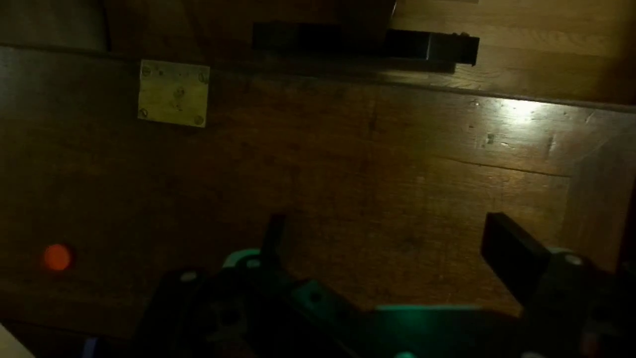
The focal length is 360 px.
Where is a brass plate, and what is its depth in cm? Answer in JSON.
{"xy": [174, 93], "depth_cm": 40.4}
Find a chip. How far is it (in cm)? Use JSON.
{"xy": [58, 257], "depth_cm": 43.6}
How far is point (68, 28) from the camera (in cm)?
72.4
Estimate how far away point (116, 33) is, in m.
1.173
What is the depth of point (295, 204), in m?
0.405
